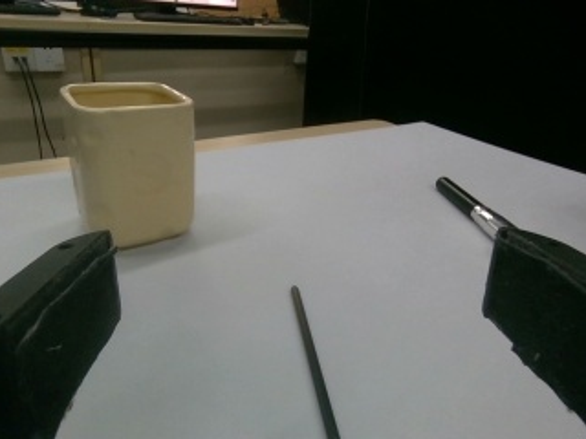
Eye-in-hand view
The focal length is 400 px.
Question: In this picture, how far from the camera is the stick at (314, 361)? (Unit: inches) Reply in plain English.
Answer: Depth: 8.8 inches.

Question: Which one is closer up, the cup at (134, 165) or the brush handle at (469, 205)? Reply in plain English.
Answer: The cup is the nearer one.

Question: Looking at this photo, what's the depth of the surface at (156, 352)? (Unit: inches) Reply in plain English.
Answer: 8.5 inches, roughly.

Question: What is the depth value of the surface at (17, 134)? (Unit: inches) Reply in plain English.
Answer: Maybe 48.4 inches.

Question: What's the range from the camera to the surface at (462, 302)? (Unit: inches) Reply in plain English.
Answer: That's 11.4 inches.

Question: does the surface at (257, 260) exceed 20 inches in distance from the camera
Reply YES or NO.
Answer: NO

